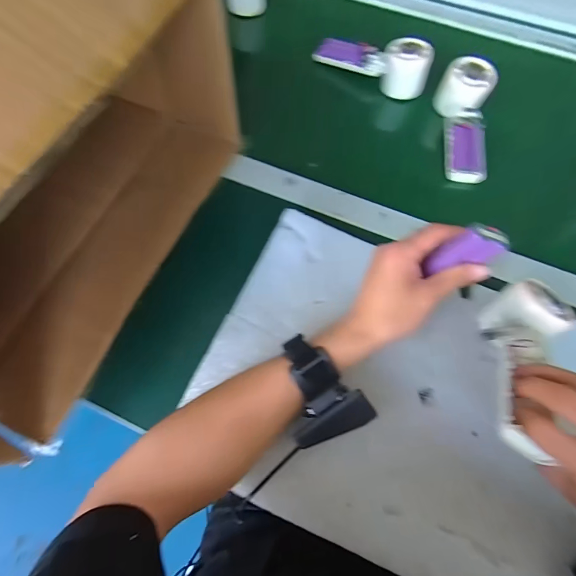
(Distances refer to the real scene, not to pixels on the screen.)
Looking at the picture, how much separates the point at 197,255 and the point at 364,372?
24.0 centimetres

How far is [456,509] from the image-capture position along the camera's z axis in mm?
289

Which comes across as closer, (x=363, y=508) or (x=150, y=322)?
(x=363, y=508)

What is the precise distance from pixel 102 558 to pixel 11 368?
0.24 m

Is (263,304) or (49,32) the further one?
(263,304)

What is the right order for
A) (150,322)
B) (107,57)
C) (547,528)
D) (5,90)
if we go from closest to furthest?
(5,90) < (107,57) < (547,528) < (150,322)

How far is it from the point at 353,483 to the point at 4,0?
1.430 ft

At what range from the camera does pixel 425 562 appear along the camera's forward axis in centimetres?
27.4

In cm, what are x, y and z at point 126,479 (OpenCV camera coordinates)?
(-11.7, 13.8, 24.5)

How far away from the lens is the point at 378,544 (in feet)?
0.92

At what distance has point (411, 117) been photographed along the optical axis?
1.711 feet

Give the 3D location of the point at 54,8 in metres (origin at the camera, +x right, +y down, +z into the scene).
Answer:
(-0.159, -0.190, 0.231)

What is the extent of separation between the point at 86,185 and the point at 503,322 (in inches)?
19.05

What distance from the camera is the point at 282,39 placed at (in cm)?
60.5

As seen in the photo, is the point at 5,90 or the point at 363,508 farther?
the point at 363,508

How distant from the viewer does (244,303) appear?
0.36 meters

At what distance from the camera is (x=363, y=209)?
43.0 centimetres

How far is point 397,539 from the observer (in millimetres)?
282

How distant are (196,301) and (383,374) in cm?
23.7

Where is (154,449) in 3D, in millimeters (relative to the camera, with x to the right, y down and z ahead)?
(-102, 124, 260)

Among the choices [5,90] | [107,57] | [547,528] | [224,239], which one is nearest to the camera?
[5,90]

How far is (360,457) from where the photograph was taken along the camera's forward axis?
1.003 feet

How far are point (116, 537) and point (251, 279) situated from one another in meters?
0.24
